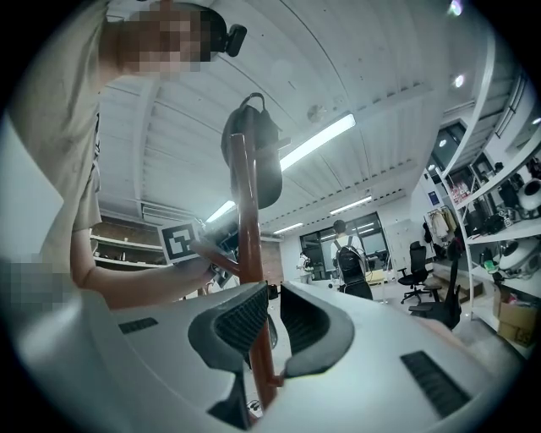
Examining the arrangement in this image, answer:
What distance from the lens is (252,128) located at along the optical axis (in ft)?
0.824

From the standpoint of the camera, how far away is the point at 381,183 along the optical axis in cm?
257.5

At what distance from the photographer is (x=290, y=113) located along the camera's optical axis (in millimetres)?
1253

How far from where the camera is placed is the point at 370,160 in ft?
6.655

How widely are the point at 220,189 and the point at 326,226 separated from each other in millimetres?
4383

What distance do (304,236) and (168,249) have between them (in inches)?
225.84

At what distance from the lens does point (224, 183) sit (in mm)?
2358

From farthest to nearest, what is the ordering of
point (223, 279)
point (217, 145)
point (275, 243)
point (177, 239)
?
1. point (275, 243)
2. point (217, 145)
3. point (223, 279)
4. point (177, 239)

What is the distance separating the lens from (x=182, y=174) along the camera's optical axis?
6.236 feet

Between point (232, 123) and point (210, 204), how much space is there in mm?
3114

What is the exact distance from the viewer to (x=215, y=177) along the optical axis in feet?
7.027

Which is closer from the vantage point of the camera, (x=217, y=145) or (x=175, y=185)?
(x=217, y=145)

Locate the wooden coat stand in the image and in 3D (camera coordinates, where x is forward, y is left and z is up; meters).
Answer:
(246, 227), at (0.180, 0.040, -0.013)

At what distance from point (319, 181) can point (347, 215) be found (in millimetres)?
2916

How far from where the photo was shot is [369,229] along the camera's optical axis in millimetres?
4163

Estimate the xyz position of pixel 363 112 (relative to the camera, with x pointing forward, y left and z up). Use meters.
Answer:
(1.156, -1.143, 1.371)

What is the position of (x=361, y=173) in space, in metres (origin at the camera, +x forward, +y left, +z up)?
(2.432, -1.935, 1.009)

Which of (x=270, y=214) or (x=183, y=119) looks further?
(x=270, y=214)
